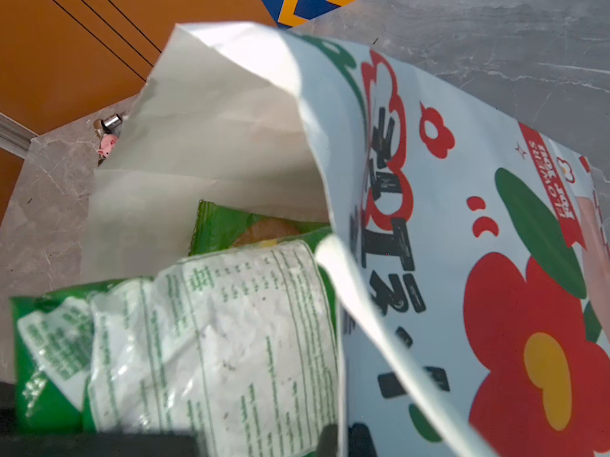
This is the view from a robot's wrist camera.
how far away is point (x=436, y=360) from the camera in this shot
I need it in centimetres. 11.7 cm
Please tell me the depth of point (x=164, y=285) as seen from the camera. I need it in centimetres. 10.2 cm
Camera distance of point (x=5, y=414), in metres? 0.095 m
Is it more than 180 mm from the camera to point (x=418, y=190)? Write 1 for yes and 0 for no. 0
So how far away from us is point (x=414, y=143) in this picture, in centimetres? 13.9 cm
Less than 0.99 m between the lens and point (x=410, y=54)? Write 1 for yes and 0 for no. 1
